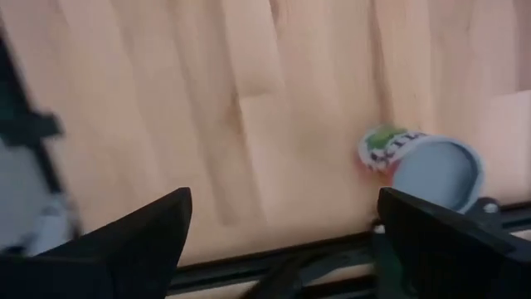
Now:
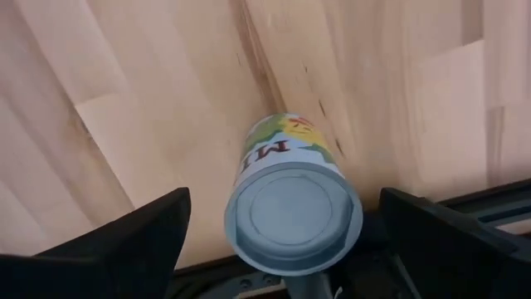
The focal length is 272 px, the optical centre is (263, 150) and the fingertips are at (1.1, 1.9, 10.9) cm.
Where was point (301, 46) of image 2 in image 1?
[412, 79]
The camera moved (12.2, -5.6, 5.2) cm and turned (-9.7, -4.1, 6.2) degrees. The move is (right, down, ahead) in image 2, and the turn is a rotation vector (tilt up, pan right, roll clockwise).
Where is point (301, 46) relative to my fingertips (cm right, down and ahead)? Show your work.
Same point in image 1: (412, 79)
Lens distortion: small
Corrected for the turn = (412, 79) rotated by (9.7, 4.1, -6.2) degrees = (438, 3)
Shift in x = 438 − 301 = 137 px
Pixels from centre = 438 − 263 = 175 px
Depth = (focal length × move right − pixels from centre × move ahead) ÷ shift = (272 × 12.2 − 175 × 5.2) ÷ 137 = (3318.4 − 910) ÷ 137 = 2408.4 ÷ 137 = 17.6 cm
Right of the camera = (x − centre x) × depth ÷ focal length = (301 − 263) × 17.6 ÷ 272 = 2.5 cm
Down from the camera = (y − centre y) × depth ÷ focal length = (46 − 150) × 17.6 ÷ 272 = -6.7 cm
Offset = (right, down, depth) − fingertips = (2.5, -6.7, 17.6) − (1.1, 1.9, 10.9) = (1.4, -8.6, 6.7) cm
Is that point where the fingertips would close? no
